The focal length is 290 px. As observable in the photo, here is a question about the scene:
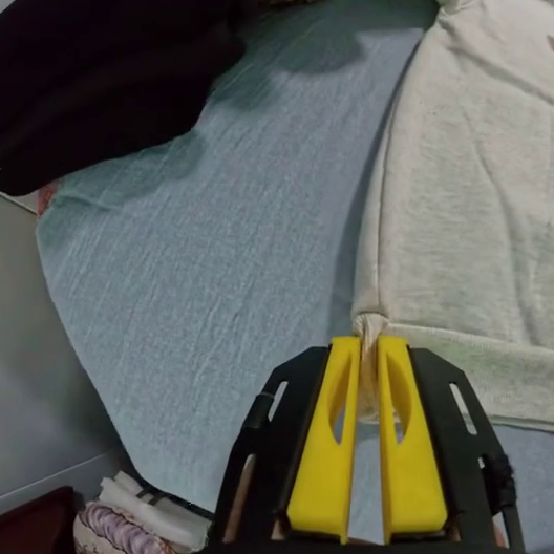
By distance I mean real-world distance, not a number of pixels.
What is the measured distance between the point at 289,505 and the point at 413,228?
178 millimetres

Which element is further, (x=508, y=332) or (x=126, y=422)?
(x=126, y=422)

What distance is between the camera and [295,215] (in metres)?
0.208

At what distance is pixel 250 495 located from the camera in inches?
2.32

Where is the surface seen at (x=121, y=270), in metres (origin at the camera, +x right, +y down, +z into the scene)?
(-0.126, -0.011, 0.231)

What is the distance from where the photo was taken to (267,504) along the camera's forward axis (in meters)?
0.056

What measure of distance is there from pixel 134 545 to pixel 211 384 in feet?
1.612

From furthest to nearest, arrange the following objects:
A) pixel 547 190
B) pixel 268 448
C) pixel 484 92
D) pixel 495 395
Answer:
pixel 484 92, pixel 547 190, pixel 495 395, pixel 268 448

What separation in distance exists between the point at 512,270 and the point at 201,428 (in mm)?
244

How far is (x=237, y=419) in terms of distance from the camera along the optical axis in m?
0.182

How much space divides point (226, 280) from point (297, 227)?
0.060 meters

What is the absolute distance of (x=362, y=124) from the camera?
21.9cm

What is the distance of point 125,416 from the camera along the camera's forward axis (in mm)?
204

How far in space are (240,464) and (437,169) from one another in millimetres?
218

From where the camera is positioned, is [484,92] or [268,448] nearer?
[268,448]

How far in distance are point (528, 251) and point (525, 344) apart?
7.0 centimetres

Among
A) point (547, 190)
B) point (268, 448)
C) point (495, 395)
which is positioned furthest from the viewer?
point (547, 190)

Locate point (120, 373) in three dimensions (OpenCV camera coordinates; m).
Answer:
(-0.126, 0.066, 0.211)

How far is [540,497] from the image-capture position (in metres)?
0.114

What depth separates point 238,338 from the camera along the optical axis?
194mm

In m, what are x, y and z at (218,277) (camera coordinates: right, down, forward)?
(-0.040, -0.001, 0.208)

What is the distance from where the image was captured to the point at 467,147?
0.632 feet

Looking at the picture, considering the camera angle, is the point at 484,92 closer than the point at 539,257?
No
